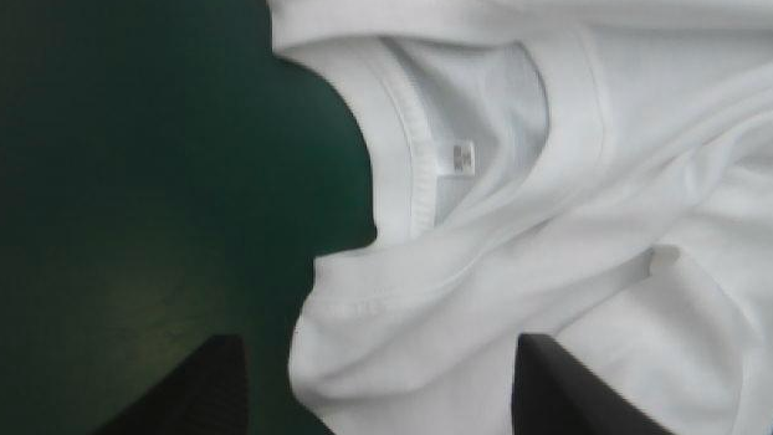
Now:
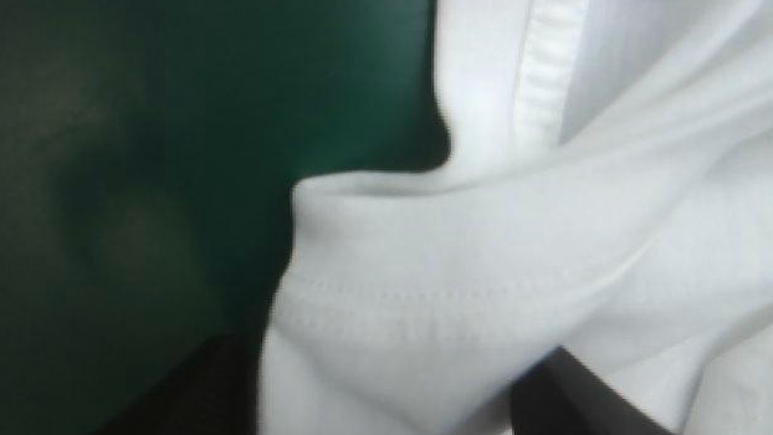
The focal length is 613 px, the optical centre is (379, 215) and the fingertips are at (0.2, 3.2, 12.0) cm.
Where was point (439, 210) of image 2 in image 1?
[373, 259]
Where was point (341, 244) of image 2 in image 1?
[333, 278]
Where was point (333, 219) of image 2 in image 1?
[327, 268]
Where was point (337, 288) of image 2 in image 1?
[330, 294]
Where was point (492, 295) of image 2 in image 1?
[392, 289]
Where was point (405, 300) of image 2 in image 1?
[356, 295]
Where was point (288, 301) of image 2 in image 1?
[309, 303]
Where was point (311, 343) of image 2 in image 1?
[318, 317]
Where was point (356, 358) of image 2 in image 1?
[336, 321]
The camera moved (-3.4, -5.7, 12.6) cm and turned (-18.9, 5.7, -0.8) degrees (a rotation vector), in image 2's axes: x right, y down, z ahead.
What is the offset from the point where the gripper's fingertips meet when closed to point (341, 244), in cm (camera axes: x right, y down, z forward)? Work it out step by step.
Match in image 1: (333, 278)
Lens distortion: small
With the camera's turn undone = (333, 278) rotated by (18.9, -5.7, 0.8) degrees = (269, 71)
Shift in y = 71 - 244 = -173 px
Pixels from centre = 71 - 215 = -144 px
Depth = (focal length * move down - pixels from centre * move ahead) / shift = (613 * (-5.7) - (-144) * 12.6) / (-173) = (-3494.1 - (-1814.4)) / (-173) = -1679.7 / (-173) = 9.7 cm
Right of the camera = (x - centre x) * depth / focal length = (341 - 379) * 9.7 / 613 = -0.6 cm
Down from the camera = (y - centre y) * depth / focal length = (244 - 215) * 9.7 / 613 = 0.5 cm
Offset = (right, down, depth) - fingertips = (-0.6, 0.5, 9.7) - (0.2, 3.2, 12.0) = (-0.8, -2.7, -2.3) cm
Would the fingertips close on that exact spot? no
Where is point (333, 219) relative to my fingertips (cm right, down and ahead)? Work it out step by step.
Match in image 1: (327, 268)
Lens distortion: small
With the camera's turn undone = (327, 268) rotated by (18.9, -5.7, 0.8) degrees = (263, 61)
Shift in y = 61 - 219 = -158 px
Pixels from centre = 61 - 215 = -154 px
Depth = (focal length * move down - pixels from centre * move ahead) / shift = (613 * (-5.7) - (-154) * 12.6) / (-158) = (-3494.1 - (-1940.4)) / (-158) = -1553.7 / (-158) = 9.8 cm
Right of the camera = (x - centre x) * depth / focal length = (333 - 379) * 9.8 / 613 = -0.7 cm
Down from the camera = (y - centre y) * depth / focal length = (219 - 215) * 9.8 / 613 = 0.1 cm
Offset = (right, down, depth) - fingertips = (-0.7, 0.1, 9.8) - (0.2, 3.2, 12.0) = (-0.9, -3.1, -2.2) cm
Would the fingertips close on that exact spot? no
